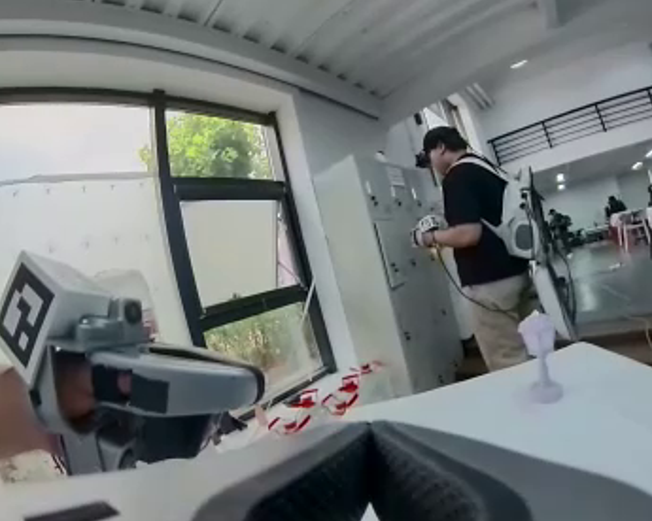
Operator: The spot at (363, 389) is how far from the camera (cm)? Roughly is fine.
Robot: 155
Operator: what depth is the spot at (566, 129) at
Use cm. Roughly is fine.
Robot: 468
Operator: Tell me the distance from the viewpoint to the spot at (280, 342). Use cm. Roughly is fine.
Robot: 205
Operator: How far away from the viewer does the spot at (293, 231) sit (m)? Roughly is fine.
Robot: 2.24
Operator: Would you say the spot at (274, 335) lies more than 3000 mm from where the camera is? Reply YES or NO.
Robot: NO.
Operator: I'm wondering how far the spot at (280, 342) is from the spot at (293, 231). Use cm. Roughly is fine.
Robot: 86
